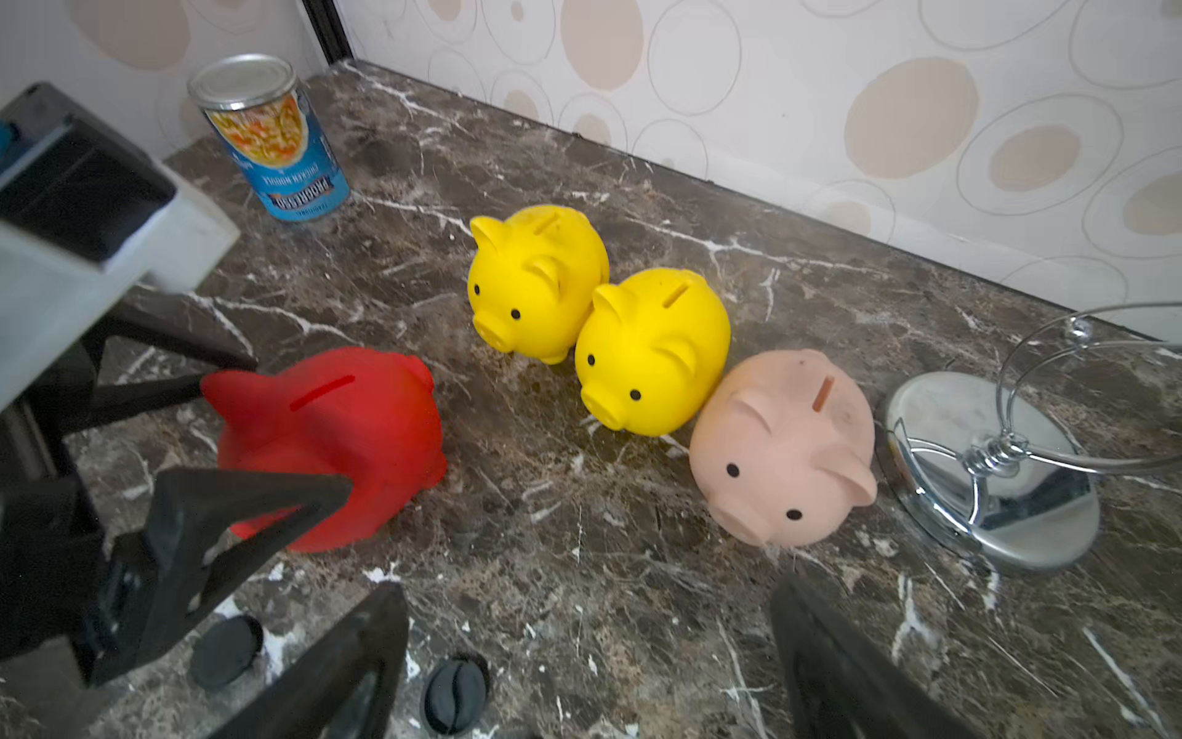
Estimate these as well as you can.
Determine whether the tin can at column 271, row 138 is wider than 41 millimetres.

Yes

